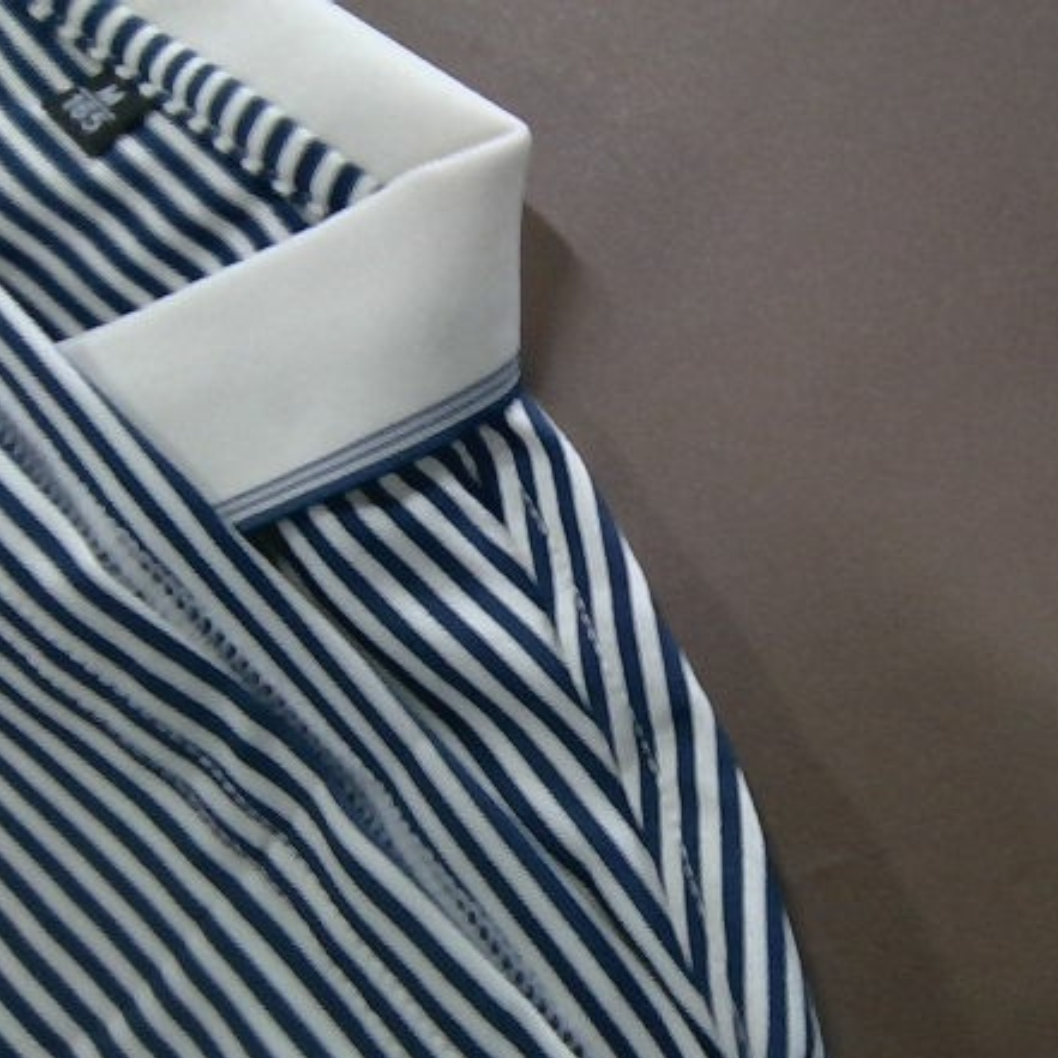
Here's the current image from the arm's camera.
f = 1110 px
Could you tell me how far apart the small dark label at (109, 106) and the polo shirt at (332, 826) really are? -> Approximately 125mm
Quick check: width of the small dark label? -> Approximately 13mm
